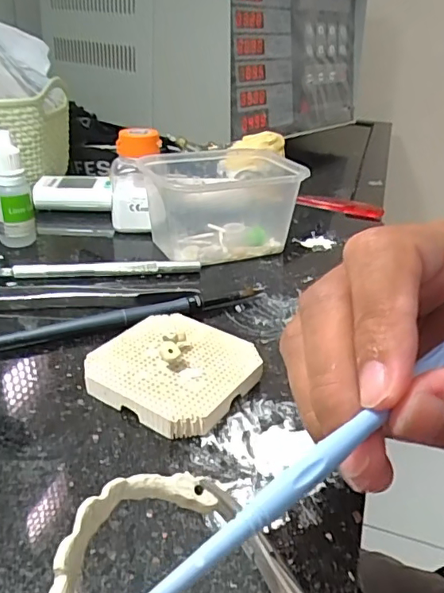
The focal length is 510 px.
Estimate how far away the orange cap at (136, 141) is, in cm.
36.5
